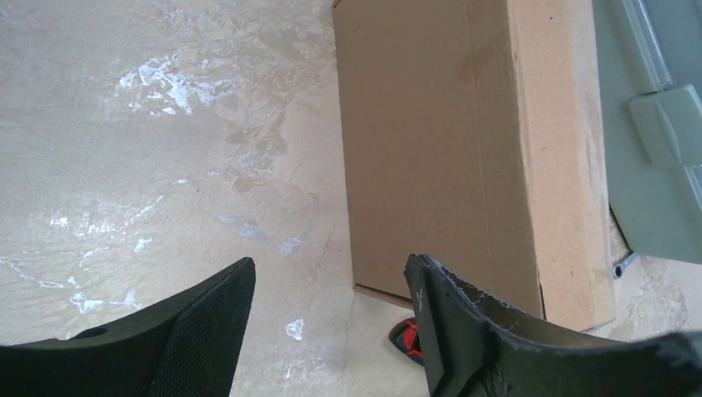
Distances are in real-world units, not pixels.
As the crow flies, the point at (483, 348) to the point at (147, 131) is 0.26 meters.
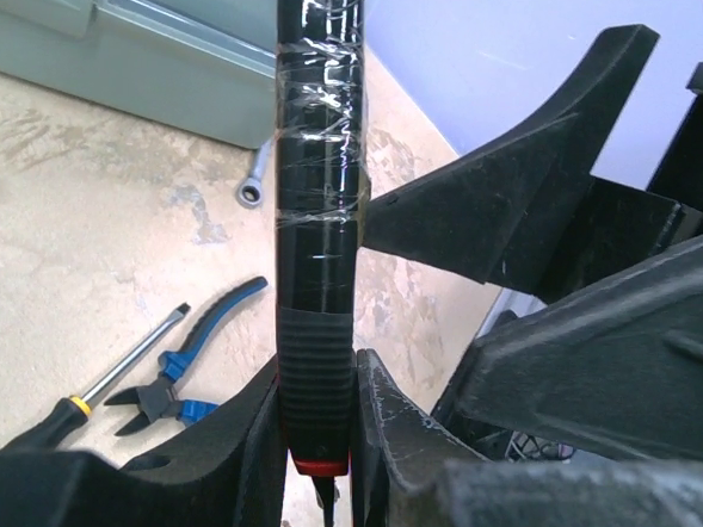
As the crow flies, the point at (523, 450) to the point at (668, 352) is 0.47 meters.
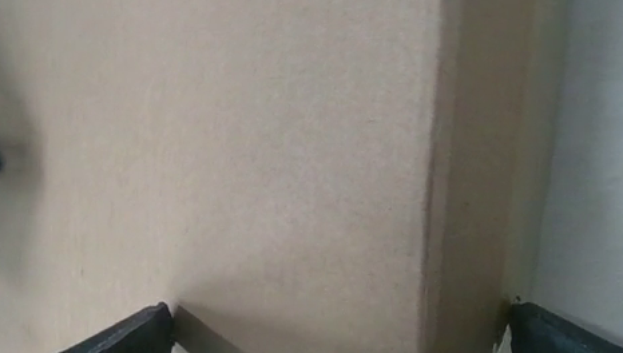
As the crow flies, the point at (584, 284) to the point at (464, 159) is 0.07 meters.
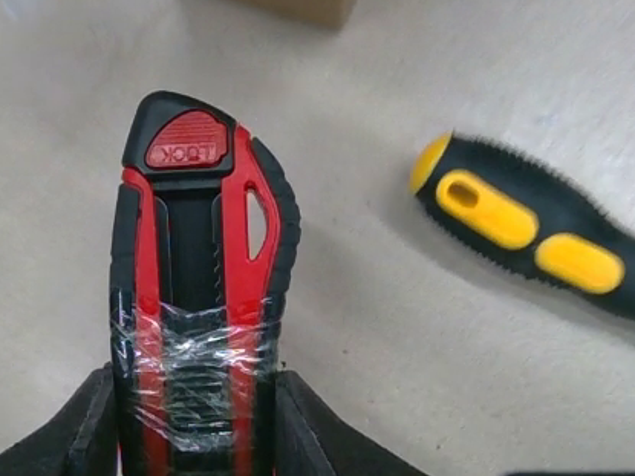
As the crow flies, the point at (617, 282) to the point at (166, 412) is 0.13 meters.
